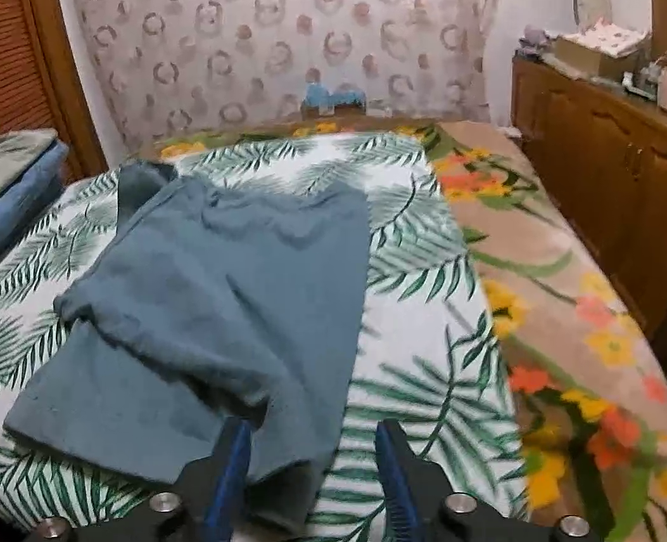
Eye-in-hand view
Where along the depth axis is the spot at x=410, y=124, counting from the camera in metres?
Answer:
Approximately 1.46 m.
How far is the spot at x=581, y=146 away from the spot at x=279, y=51 in metres?
Answer:
The distance is about 1.54 m.
hey which is further back, the spot at x=420, y=30 or the spot at x=31, y=112
Answer:
Looks like the spot at x=420, y=30.
